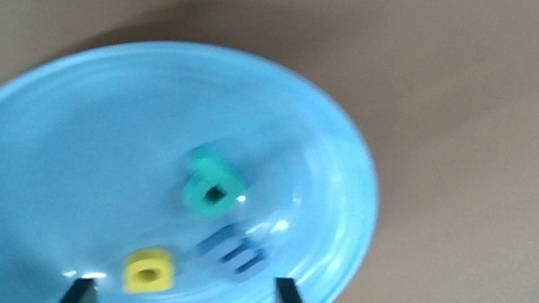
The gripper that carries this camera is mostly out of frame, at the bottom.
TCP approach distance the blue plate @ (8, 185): 23 millimeters
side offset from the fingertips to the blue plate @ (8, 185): 77 millimeters to the left
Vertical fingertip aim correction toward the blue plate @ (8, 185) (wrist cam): up
